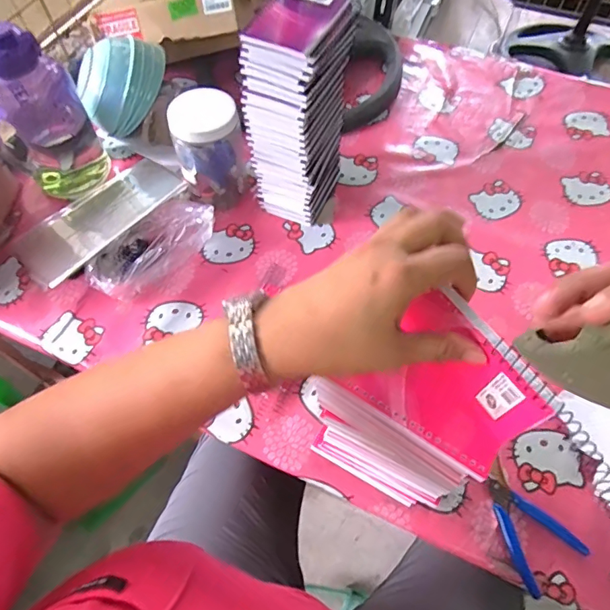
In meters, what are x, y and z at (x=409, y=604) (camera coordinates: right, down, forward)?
(0.124, 0.353, 0.542)

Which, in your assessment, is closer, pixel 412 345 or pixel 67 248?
pixel 412 345

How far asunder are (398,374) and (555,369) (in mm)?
124

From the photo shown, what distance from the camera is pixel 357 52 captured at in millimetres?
884

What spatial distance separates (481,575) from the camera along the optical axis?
52.8 cm

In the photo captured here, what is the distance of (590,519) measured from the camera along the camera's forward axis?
0.519m

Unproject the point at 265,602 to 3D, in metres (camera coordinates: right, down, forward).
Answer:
(-0.024, 0.183, 0.283)

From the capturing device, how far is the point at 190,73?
2.998ft

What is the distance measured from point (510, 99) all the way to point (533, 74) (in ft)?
0.295

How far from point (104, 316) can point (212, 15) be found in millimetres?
574

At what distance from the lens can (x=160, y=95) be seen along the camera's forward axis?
0.766 metres

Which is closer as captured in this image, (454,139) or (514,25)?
(454,139)

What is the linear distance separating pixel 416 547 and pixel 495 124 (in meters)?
0.720

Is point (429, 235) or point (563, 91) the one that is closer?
point (429, 235)

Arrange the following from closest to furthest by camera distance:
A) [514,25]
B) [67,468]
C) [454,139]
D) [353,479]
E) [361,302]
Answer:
[361,302] < [67,468] < [353,479] < [454,139] < [514,25]

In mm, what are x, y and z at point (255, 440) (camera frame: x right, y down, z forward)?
(-61, 168, 570)

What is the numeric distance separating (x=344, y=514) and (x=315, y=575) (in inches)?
6.10

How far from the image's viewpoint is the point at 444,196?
2.497 ft

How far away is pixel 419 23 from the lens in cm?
112.0

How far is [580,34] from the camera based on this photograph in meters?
1.347

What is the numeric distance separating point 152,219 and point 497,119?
0.643 meters

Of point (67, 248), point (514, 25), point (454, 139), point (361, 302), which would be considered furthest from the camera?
point (514, 25)

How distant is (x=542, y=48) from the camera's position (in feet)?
4.594
